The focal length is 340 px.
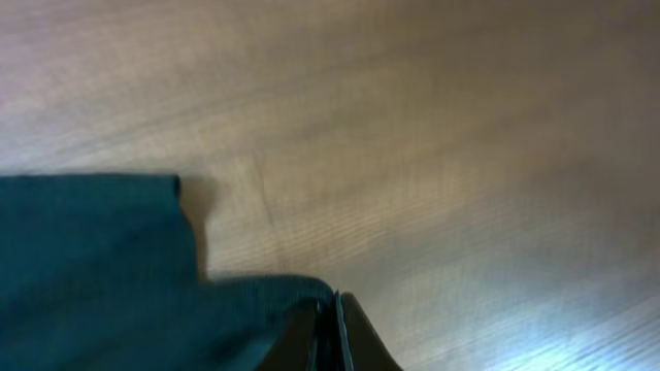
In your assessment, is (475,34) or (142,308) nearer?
(142,308)

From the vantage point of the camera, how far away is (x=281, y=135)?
0.270 metres

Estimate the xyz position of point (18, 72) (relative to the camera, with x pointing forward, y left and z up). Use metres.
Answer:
(0.270, 0.251, 0.091)

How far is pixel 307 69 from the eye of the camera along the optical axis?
0.944ft

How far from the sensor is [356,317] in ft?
0.238

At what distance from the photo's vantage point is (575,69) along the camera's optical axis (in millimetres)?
305

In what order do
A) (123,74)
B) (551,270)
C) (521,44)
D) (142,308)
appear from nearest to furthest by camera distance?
(142,308)
(551,270)
(123,74)
(521,44)

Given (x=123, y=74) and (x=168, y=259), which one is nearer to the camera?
(x=168, y=259)

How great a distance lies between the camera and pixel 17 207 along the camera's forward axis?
241mm

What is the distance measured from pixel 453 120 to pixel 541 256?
0.128 m

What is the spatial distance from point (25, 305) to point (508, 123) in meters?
0.389

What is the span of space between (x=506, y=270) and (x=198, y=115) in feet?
0.883

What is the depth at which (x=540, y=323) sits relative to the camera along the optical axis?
24.3 centimetres

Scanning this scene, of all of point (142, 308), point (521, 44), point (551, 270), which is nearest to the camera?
point (142, 308)

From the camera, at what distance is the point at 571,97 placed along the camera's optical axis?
297 mm

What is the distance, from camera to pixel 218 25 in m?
0.294

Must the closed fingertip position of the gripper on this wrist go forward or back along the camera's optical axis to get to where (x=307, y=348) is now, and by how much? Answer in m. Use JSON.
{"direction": "back", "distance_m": 0.029}

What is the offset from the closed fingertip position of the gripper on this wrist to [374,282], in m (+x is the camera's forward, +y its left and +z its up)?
(0.149, -0.035, -0.037)

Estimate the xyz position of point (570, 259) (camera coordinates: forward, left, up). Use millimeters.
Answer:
(257, -189, -58)

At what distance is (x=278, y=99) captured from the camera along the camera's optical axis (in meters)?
0.278

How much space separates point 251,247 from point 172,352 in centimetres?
8.5

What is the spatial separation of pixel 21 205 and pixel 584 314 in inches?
16.61

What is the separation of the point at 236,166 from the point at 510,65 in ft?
0.850

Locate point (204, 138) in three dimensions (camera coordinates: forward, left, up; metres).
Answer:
(0.265, 0.097, 0.036)

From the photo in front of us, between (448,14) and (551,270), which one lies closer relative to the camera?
(551,270)

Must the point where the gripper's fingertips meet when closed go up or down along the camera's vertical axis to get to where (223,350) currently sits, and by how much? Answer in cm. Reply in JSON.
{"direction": "down", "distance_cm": 7.8}

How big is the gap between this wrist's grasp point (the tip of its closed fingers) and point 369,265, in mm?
157
